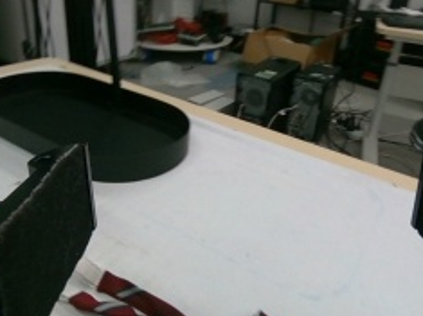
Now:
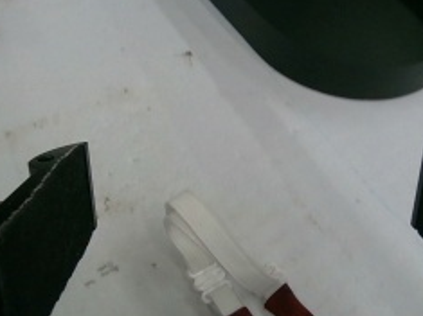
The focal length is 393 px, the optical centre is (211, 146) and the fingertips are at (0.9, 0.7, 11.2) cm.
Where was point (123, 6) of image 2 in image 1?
out of view
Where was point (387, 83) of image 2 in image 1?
[149, 165]
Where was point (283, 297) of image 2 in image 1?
[107, 278]
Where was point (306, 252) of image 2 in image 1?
[119, 258]
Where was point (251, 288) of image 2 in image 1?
[90, 279]
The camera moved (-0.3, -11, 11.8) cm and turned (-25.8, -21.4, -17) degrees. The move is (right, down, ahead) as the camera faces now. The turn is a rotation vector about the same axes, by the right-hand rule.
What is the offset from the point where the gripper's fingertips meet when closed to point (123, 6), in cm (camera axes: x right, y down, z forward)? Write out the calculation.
In image 1: out of view, so can't triangulate
Estimated depth ≈ 28.6 cm
Right of the camera = (x − centre x) × depth ÷ focal length = (123 − 211) × 28.6 ÷ 393 = -6.4 cm
Down from the camera = (y − centre y) × depth ÷ focal length = (6 − 146) × 28.6 ÷ 393 = -10.2 cm
From the fingertips = (right, down, depth) − fingertips = (-6.4, -10.2, 28.6) − (0.9, 0.7, 11.2) = (-7.3, -10.9, 17.4) cm
Would the fingertips close on that exact spot? no
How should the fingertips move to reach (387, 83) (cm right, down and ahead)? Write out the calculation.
In image 1: (149, 165)
Lens distortion: small
Without the rotation = (149, 165) rotated by (25.8, 21.4, 17) degrees = (325, -19)
Disparity in y = -19 − 83 = -102 px
Pixels from centre = -19 − 146 = -165 px
Depth = (focal length × move down − pixels from centre × move ahead) ÷ disparity = (393 × (-11) − (-165) × 11.8) ÷ (-102) = (-4323 − (-1947)) ÷ (-102) = -2376 ÷ (-102) = 23.3 cm
Right of the camera = (x − centre x) × depth ÷ focal length = (387 − 211) × 23.3 ÷ 393 = 10.4 cm
Down from the camera = (y − centre y) × depth ÷ focal length = (83 − 146) × 23.3 ÷ 393 = -3.7 cm
From the fingertips = (right, down, depth) − fingertips = (10.4, -3.7, 23.3) − (0.9, 0.7, 11.2) = (9.5, -4.4, 12.1) cm
Would the fingertips close on that exact spot? no
